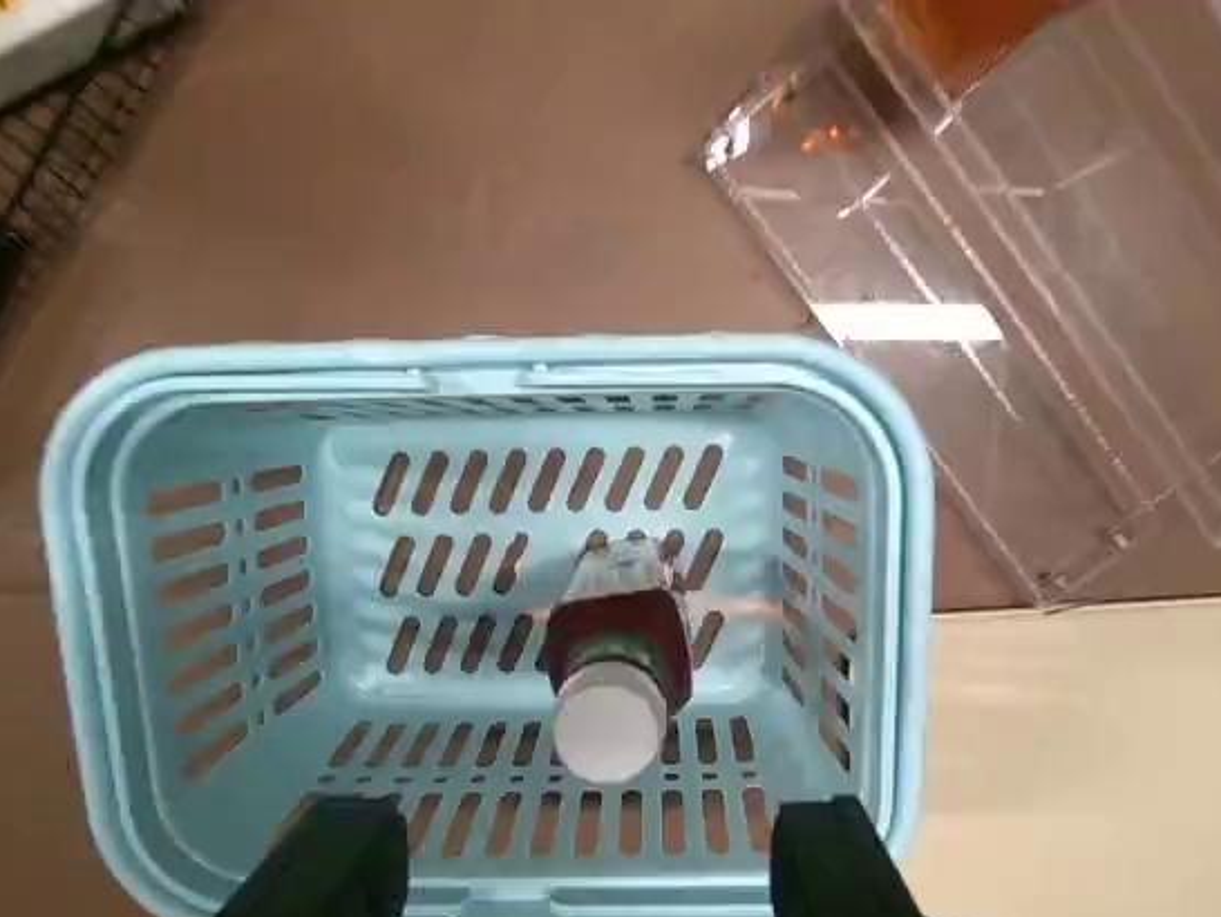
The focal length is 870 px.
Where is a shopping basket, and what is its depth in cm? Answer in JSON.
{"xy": [484, 356], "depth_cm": 30.1}
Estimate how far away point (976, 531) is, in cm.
48.8
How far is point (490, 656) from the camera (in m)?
0.50
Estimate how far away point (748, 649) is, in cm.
50.1
